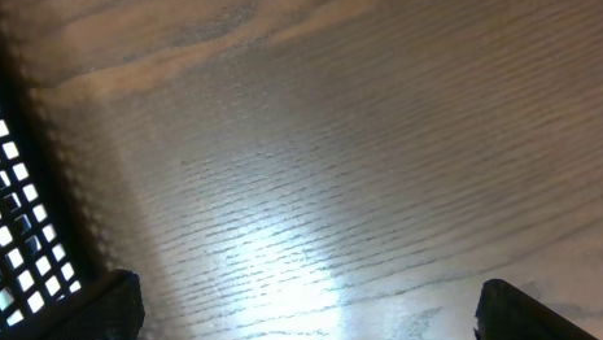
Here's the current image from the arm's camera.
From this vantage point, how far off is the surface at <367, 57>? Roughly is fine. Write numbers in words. twenty-two centimetres
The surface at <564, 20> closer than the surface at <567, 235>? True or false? true
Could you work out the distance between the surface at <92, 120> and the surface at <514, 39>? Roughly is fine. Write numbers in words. twenty-four centimetres
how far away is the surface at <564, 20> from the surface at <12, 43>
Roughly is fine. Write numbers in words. thirty centimetres
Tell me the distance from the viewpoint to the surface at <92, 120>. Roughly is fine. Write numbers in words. twenty-four centimetres
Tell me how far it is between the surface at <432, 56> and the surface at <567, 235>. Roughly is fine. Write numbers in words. thirteen centimetres
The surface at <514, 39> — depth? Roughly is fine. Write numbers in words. twenty-two centimetres
